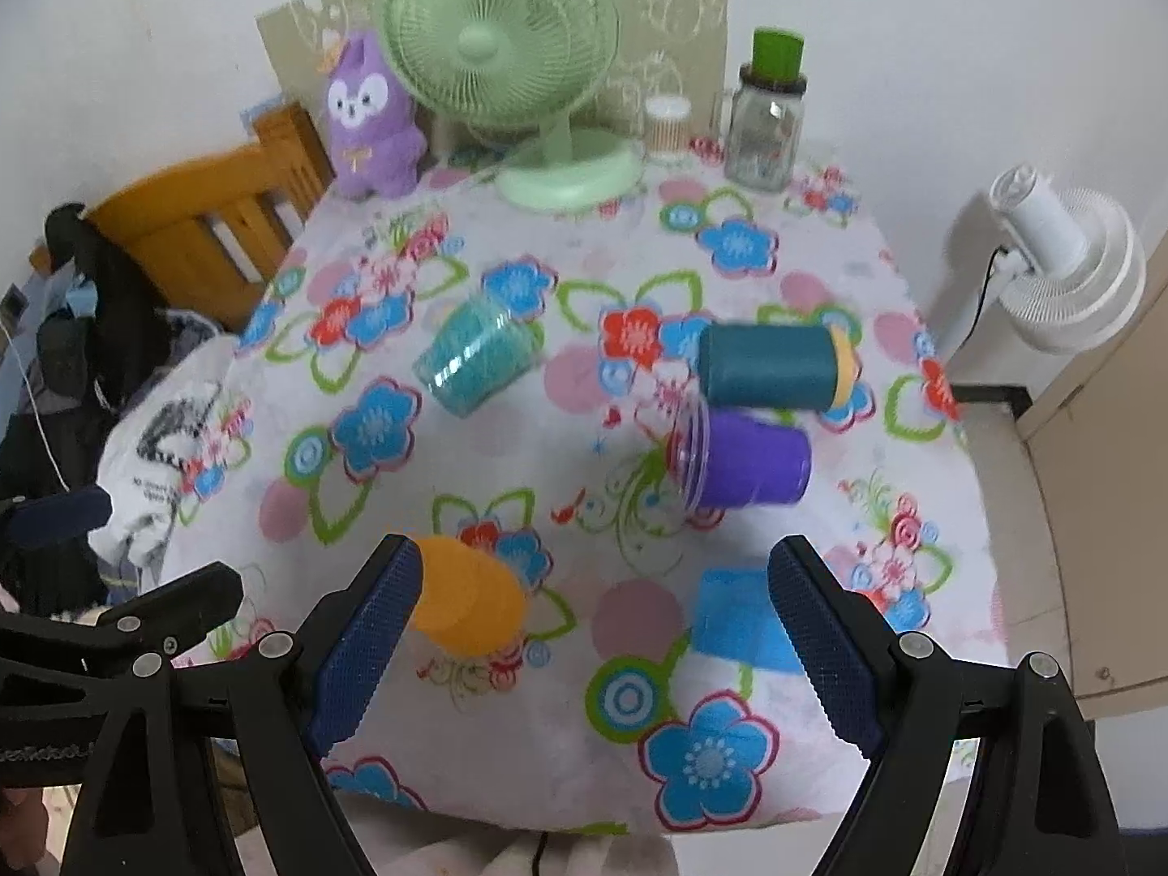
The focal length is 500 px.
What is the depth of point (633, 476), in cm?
34.8
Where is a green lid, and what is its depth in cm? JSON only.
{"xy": [775, 52], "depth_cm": 37.5}
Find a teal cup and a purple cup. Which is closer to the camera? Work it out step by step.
Teal cup: pixel (478, 352), depth: about 34.4 cm
Purple cup: pixel (730, 458), depth: about 28.0 cm
Compare the depths: 28.0 < 34.4
Closer: purple cup
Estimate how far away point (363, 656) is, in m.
0.080
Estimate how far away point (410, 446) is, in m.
0.373
